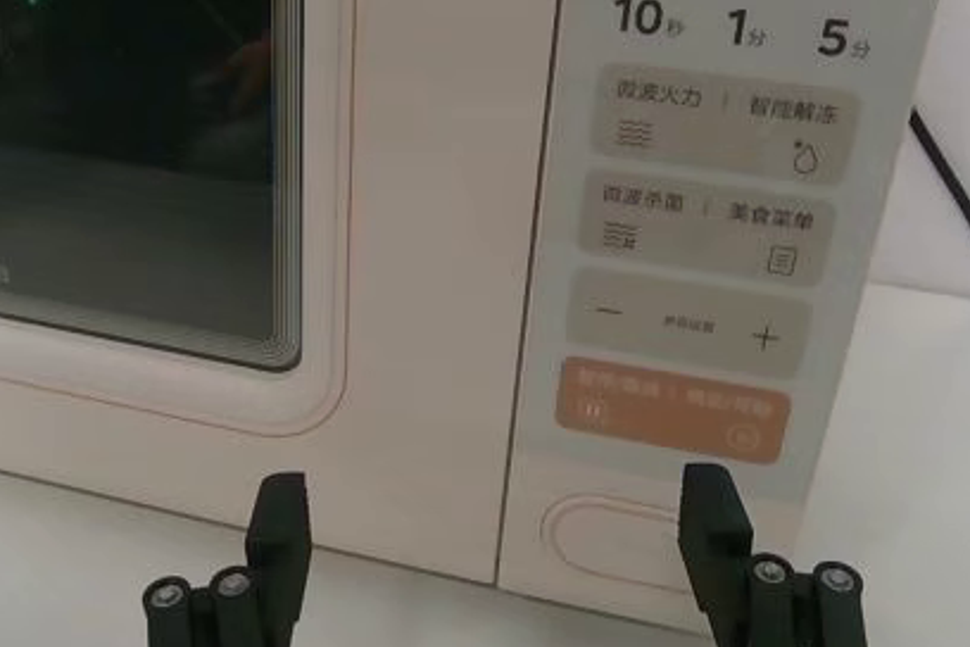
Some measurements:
How far away from the viewer does the orange key sit? (in centimetres) Digits only.
Answer:
24.7
How far away from the viewer does the button sit? (in centimetres) Digits only.
Answer:
26.5
dist the orange key at [662, 415] to the button at [628, 545]? (in centimetres) Digits only.
Answer:
4.6
Give me the longest visible dimension of the orange key. (in centimetres) Digits only.
Answer:
5.8
